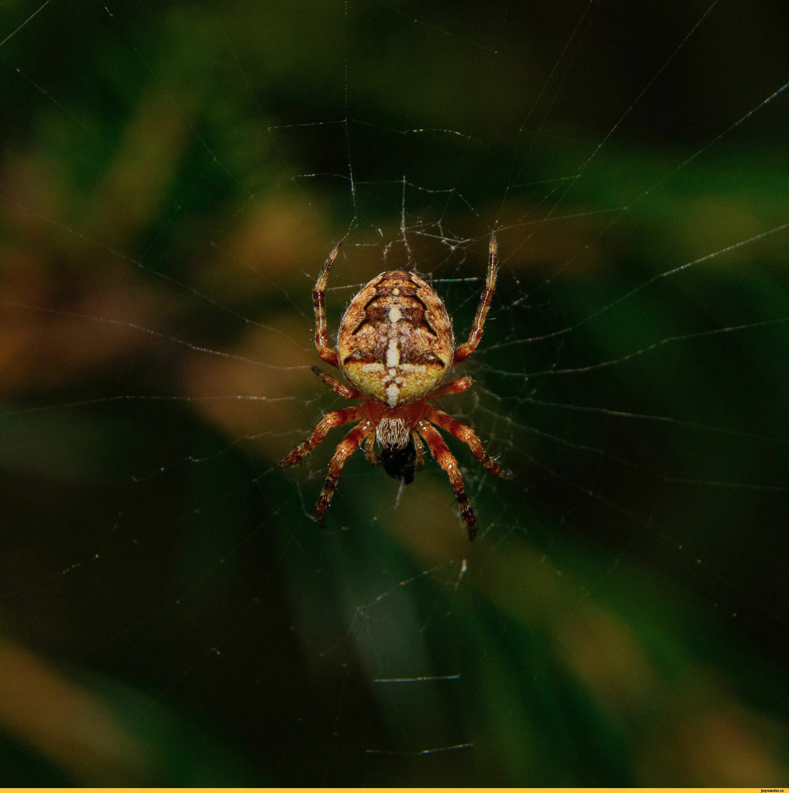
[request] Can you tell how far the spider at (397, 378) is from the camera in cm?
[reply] 5.3 centimeters
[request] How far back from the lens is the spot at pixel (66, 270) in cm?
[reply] 4.0 centimeters
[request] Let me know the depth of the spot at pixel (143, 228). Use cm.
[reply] 4.0 centimeters
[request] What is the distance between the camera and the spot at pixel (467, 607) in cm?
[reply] 4.8 centimeters
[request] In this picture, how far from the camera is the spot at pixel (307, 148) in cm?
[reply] 4.6 centimeters
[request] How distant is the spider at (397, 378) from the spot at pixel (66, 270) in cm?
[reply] 2.3 centimeters
